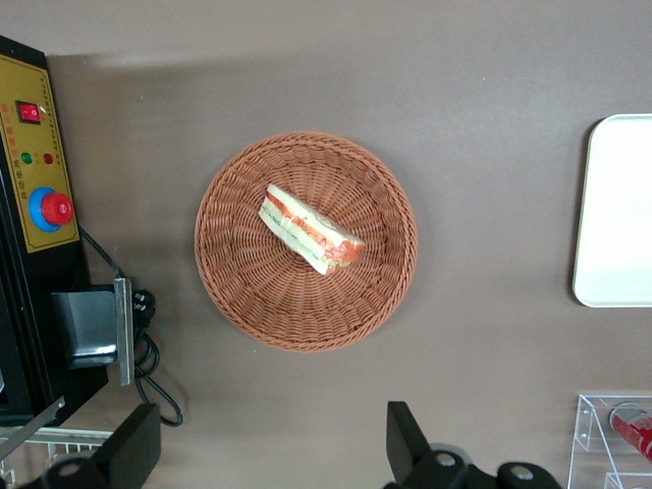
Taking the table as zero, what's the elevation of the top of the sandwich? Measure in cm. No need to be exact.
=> 13 centimetres
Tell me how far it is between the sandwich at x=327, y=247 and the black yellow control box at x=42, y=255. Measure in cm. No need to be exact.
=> 37 centimetres
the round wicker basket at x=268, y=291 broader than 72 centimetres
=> no
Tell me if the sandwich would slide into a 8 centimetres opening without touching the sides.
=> yes
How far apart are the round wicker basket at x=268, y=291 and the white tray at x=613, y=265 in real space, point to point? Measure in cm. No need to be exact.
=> 49 centimetres
